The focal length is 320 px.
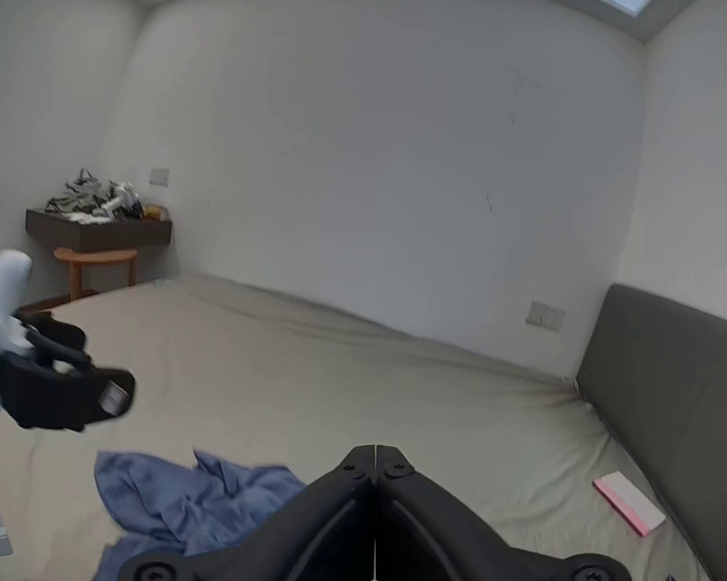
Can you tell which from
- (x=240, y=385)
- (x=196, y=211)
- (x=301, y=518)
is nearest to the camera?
(x=301, y=518)

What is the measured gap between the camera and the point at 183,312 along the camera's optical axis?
1064mm

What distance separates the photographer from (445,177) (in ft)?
4.18

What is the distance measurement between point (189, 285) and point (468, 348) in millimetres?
1337

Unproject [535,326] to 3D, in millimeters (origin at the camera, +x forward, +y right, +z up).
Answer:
(1279, 770, -152)

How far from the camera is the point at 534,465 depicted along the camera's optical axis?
2.072ft

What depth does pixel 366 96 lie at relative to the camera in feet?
4.22

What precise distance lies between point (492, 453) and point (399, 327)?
2.646ft

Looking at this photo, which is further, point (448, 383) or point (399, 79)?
point (399, 79)

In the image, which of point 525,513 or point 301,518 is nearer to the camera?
point 301,518

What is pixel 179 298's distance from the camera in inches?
46.73

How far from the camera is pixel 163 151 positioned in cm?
157.0

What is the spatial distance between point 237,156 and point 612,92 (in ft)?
6.16

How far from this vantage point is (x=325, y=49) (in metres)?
1.28

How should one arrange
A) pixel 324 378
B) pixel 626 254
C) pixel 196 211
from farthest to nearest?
pixel 196 211
pixel 626 254
pixel 324 378

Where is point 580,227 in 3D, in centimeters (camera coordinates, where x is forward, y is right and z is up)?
(116.4, 94.2, 29.7)

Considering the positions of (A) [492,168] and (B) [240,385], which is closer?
(B) [240,385]

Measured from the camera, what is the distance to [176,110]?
4.954 ft

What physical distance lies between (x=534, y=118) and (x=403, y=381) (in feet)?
4.05

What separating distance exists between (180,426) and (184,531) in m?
0.25

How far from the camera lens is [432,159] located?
4.181 feet

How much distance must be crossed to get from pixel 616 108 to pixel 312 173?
1.50 meters

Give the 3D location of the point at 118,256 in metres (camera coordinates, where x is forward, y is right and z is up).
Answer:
(1.198, -1.141, 0.182)
